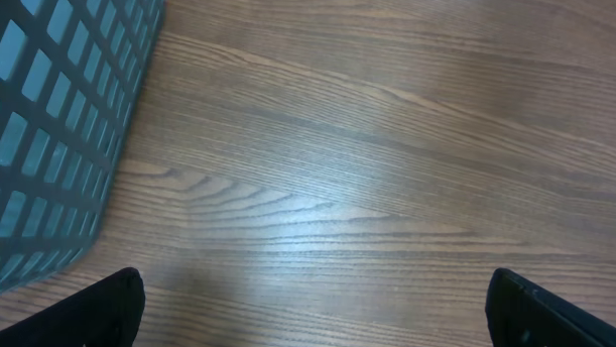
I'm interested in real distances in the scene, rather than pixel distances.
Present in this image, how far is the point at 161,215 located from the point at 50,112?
16.4 cm

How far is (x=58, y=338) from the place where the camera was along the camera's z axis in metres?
0.066

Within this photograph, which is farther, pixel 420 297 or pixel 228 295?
pixel 420 297

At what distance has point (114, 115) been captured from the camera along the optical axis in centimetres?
29.3

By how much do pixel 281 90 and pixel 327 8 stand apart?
0.454 feet

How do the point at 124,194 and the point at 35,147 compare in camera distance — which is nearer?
the point at 35,147

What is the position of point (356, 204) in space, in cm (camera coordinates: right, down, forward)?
(5.6, 3.5, 37.9)

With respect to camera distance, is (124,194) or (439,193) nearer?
(124,194)

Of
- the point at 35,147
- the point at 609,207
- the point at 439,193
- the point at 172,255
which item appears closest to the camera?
the point at 35,147

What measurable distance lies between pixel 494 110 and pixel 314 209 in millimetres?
287

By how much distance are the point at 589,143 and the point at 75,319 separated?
0.596 meters

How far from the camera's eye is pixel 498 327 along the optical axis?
0.269 ft

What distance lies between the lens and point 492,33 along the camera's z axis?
47.3 cm

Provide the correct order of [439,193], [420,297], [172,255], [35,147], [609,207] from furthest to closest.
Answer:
[609,207] > [439,193] > [420,297] > [172,255] > [35,147]

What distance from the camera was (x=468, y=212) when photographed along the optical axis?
40.0 centimetres

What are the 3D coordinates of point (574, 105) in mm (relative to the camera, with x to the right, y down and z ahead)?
(387, -99, 467)

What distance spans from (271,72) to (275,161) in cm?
11.3

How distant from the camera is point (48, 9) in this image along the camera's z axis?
17.7cm

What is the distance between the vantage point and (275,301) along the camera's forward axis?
34.2cm

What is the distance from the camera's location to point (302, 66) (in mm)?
408

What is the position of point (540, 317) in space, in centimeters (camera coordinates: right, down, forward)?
(4.9, 3.1, 6.9)

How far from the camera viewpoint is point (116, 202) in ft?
1.106

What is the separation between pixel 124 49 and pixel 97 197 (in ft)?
0.441
